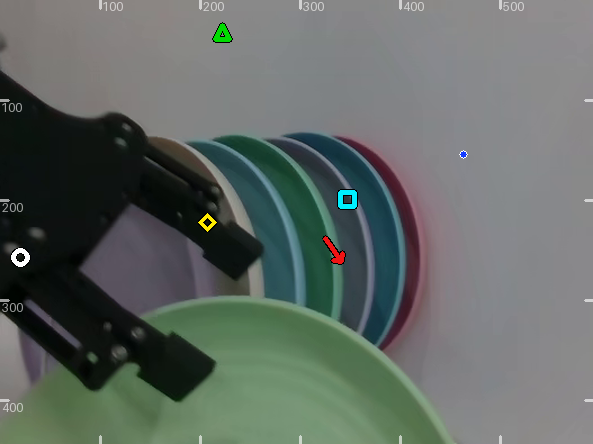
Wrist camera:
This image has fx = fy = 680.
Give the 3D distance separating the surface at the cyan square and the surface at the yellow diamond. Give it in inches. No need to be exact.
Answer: Just about 7 in.
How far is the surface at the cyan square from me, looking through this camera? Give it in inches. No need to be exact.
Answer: Close to 18 in.
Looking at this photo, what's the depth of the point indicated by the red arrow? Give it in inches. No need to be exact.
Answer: The camera is 17 in from the point indicated by the red arrow.
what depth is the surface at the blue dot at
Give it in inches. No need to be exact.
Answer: 19 in, roughly.
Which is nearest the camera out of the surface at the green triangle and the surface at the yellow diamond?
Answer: the surface at the yellow diamond
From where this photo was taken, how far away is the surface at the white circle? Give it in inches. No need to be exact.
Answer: Estimated at 8 in.
